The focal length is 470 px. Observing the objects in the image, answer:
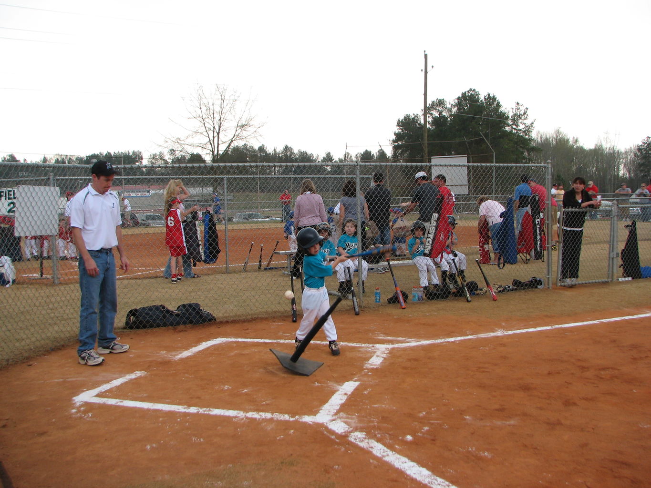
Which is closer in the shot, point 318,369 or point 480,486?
point 480,486

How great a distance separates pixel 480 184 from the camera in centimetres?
1434

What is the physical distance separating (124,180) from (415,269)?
7960 millimetres

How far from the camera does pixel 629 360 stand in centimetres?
491

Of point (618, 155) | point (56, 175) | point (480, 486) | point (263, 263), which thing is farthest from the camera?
point (618, 155)

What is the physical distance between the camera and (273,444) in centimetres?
327

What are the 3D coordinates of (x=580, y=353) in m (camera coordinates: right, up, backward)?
(2.83, -1.22, -5.19)

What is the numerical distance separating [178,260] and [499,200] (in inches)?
388

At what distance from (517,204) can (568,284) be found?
99.0 inches

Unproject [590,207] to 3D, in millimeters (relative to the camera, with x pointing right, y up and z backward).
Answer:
(6563, 916, -11594)

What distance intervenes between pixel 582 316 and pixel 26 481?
6.87 m

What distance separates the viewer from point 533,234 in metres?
10.9

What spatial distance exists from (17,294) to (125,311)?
3122 mm

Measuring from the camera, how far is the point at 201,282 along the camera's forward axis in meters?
10.4

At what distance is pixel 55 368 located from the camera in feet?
16.5

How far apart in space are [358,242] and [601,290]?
191 inches

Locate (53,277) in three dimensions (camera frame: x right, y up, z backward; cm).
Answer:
(-576, -70, -991)

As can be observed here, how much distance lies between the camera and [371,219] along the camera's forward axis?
10.1 metres

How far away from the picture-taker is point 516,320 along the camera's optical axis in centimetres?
669

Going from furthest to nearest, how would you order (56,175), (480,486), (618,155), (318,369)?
1. (618,155)
2. (56,175)
3. (318,369)
4. (480,486)

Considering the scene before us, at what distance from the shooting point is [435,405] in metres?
3.87

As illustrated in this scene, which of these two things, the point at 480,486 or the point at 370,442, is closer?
the point at 480,486

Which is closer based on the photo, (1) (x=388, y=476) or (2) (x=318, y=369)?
(1) (x=388, y=476)
